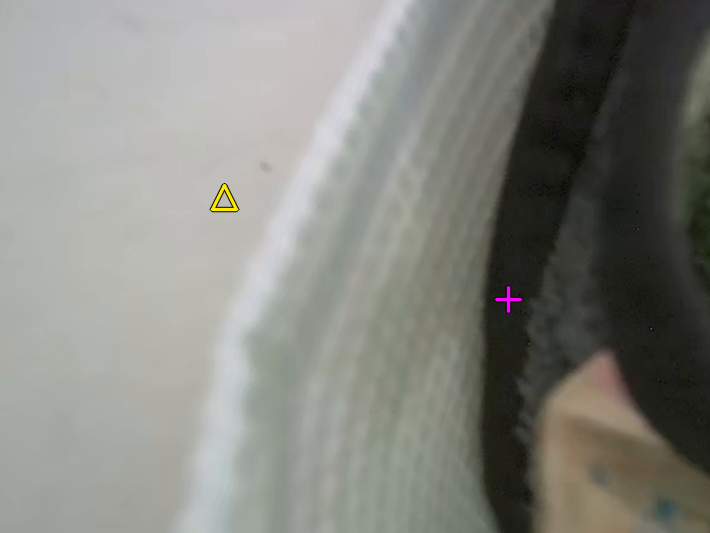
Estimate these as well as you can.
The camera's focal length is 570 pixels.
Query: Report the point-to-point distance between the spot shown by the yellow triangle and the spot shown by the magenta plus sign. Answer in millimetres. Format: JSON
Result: {"answer_mm": 32}
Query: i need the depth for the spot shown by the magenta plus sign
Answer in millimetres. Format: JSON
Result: {"answer_mm": 67}
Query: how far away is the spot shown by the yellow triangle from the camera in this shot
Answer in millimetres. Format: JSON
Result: {"answer_mm": 55}
